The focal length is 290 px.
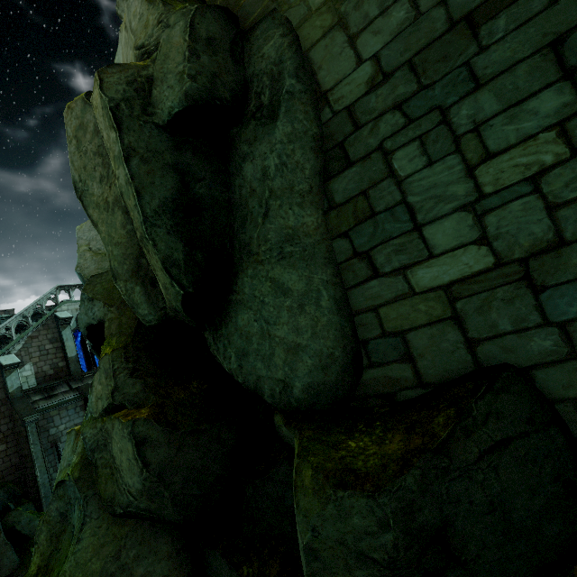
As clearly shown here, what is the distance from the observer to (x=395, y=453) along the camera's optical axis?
3373 mm

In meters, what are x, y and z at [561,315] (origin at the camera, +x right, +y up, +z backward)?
(3.23, -0.32, -3.42)

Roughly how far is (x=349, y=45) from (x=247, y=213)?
9.91 feet

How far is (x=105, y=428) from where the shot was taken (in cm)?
657

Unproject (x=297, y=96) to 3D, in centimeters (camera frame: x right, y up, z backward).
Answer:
(14, 321, -482)

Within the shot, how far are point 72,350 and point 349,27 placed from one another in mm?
23211

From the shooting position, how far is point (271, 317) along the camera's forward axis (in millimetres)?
5066

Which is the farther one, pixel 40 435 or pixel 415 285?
pixel 40 435

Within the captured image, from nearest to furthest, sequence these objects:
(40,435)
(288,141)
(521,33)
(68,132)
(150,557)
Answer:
(521,33) → (288,141) → (150,557) → (68,132) → (40,435)

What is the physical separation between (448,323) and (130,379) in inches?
261

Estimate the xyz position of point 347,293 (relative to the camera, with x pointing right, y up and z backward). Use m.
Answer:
(0.97, -0.08, -4.72)

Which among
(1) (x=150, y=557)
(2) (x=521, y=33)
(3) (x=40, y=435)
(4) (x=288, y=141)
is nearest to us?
(2) (x=521, y=33)

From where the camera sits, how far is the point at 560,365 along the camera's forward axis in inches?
136

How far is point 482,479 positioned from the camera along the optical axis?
125 inches

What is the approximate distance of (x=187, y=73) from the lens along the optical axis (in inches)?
193

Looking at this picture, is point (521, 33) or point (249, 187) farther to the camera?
point (249, 187)

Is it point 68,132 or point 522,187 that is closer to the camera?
point 522,187

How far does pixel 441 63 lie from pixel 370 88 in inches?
36.8

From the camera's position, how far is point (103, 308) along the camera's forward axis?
26.1ft

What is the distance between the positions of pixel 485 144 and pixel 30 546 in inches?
818

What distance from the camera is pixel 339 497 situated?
10.5ft

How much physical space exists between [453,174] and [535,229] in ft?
3.90

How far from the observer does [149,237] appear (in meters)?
4.86
